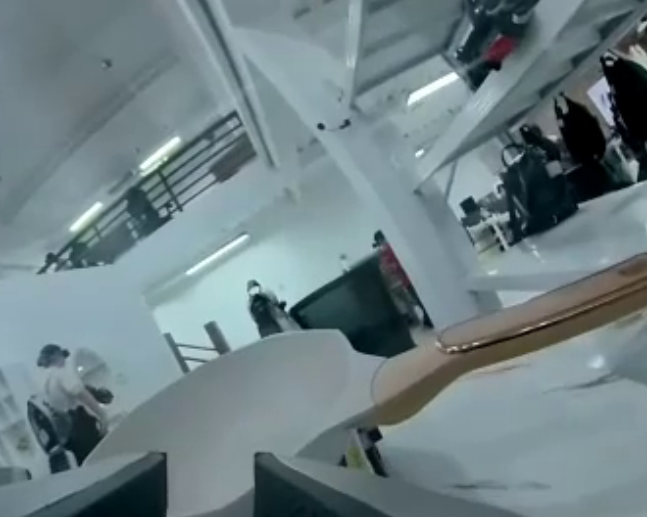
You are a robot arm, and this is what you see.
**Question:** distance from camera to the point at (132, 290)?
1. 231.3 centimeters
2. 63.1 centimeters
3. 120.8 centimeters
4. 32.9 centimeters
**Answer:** 1

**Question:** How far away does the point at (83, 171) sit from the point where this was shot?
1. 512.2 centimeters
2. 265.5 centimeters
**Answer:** 1

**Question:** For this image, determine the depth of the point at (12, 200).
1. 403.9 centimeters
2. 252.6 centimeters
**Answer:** 1

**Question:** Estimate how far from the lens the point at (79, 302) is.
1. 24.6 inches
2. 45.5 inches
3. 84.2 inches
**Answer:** 3

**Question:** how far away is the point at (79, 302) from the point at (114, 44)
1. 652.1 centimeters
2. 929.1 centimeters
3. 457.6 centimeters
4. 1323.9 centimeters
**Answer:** 3

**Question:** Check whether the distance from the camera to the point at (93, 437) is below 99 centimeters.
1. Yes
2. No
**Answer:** 2

